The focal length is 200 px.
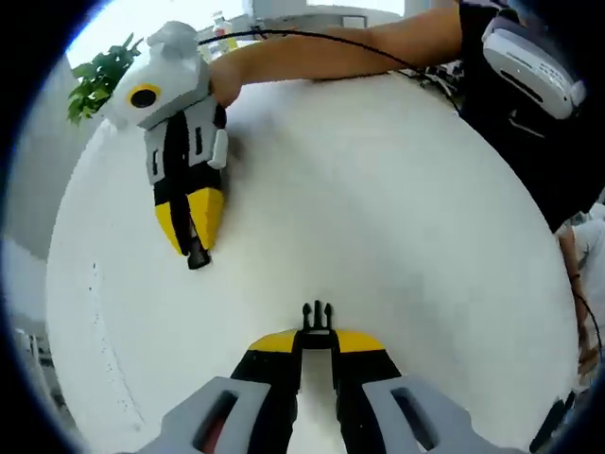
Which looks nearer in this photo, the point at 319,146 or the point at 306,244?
the point at 306,244

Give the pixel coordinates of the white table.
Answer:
(397, 208)

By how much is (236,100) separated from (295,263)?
0.922 ft

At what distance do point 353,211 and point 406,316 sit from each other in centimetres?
9.3

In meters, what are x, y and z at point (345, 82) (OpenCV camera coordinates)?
(0.055, -0.251, 0.249)

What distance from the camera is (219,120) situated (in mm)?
136

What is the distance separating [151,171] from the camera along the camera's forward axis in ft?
0.435

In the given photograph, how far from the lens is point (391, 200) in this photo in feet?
0.533

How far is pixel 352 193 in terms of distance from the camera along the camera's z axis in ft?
0.548

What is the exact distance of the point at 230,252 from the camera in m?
0.154

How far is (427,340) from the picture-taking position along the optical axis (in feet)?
0.385

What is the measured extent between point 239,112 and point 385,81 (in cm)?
24.9

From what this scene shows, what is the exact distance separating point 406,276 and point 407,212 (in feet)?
0.184

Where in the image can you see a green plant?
(99, 79)

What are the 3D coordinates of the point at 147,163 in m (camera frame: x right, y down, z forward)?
(-0.155, -0.071, 0.132)

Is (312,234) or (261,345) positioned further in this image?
(312,234)

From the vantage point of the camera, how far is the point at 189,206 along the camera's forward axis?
149 millimetres

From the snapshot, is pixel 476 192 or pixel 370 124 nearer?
pixel 476 192

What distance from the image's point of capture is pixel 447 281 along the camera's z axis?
0.435ft
